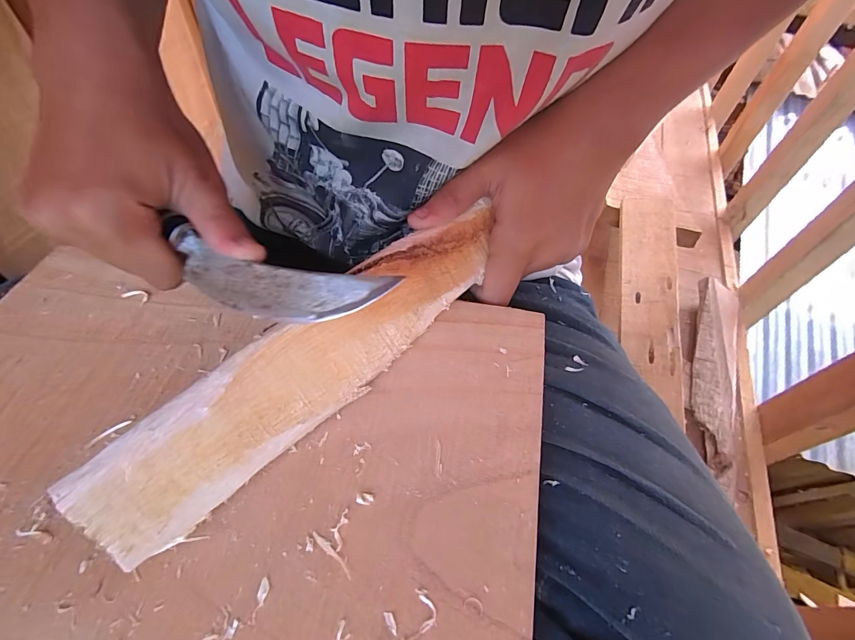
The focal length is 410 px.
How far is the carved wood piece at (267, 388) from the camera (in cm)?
20.5
